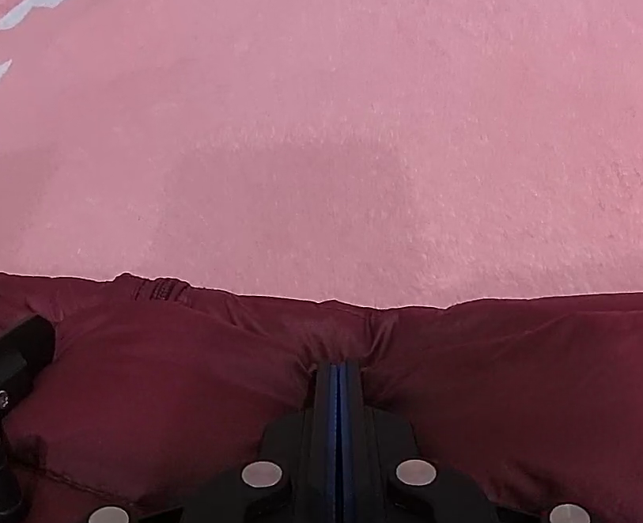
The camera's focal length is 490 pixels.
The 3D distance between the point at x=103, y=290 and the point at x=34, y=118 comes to 16.6 centimetres.
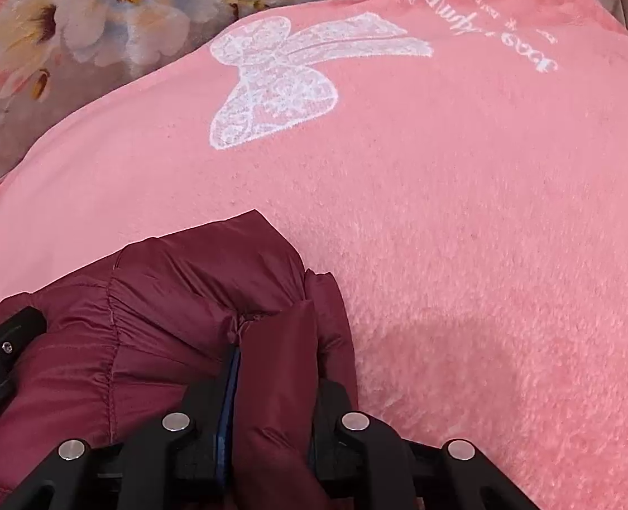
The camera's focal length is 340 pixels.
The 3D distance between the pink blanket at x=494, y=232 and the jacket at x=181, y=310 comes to 13.4 centimetres.
